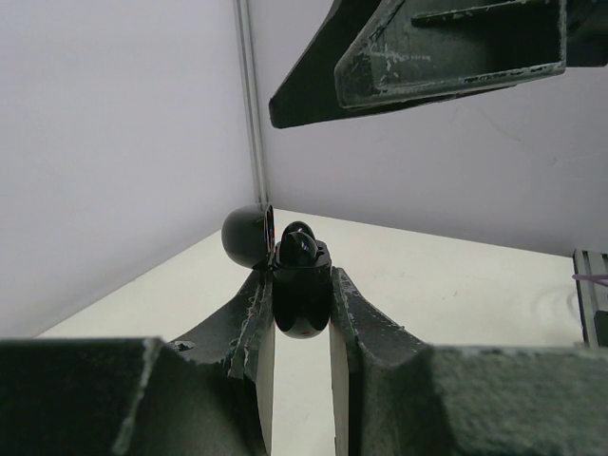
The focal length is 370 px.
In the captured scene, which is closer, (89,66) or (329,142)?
(89,66)

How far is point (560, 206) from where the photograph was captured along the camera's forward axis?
2.246ft

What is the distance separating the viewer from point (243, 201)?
0.97m

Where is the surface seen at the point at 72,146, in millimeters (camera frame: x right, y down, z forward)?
(-365, -134, 581)

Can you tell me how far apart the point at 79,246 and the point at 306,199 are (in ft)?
1.71

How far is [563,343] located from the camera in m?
0.48

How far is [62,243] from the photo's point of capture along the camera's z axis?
0.59 meters

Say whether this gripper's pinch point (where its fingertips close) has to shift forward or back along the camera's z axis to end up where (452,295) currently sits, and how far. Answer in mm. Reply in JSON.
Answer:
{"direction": "forward", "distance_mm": 438}

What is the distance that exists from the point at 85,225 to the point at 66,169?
9.7cm

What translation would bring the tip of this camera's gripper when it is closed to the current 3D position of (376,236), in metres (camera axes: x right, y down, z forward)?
(0.154, -0.009, 0.644)

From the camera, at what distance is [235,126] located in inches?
35.11

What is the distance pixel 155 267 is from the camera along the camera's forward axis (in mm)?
756

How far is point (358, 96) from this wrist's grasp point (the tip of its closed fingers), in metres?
0.07

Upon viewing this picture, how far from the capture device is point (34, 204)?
55.0cm

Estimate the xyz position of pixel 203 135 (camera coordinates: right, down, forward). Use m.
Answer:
(-0.220, -0.211, 0.814)

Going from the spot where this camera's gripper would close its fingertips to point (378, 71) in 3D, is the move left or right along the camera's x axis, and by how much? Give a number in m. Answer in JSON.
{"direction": "right", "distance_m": 0.023}

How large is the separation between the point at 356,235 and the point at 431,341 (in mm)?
342

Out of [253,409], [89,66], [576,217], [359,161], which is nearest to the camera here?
[253,409]

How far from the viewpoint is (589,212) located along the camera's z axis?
26.27 inches

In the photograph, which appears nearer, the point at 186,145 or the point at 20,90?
the point at 20,90

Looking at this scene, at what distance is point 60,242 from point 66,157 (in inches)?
5.37

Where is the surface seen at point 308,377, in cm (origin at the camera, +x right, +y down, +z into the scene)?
(0.5, 17.8, 45.4)

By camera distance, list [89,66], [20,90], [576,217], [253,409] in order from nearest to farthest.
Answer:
[253,409] → [20,90] → [89,66] → [576,217]

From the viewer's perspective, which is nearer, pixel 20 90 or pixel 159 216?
pixel 20 90

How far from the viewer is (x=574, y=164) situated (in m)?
0.65

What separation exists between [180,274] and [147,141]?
0.26m

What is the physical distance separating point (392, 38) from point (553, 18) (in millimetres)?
57
